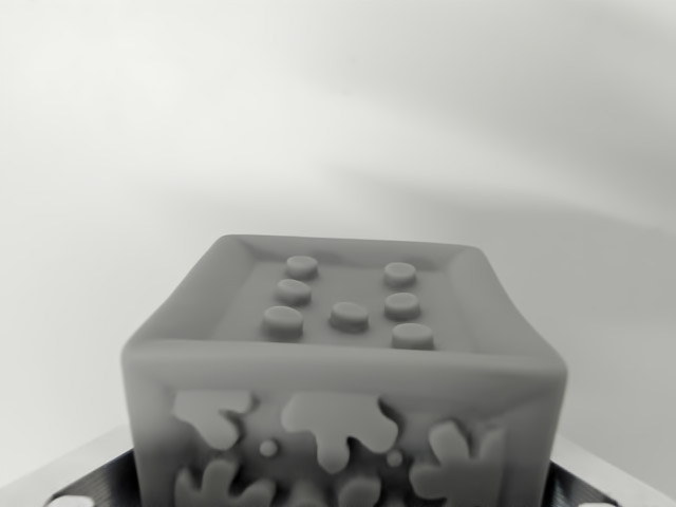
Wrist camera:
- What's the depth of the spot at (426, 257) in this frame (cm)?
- 10.5 cm
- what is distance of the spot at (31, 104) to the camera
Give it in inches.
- 7.8 in
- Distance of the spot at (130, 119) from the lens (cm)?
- 19.9 cm
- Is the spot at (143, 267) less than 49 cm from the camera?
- yes
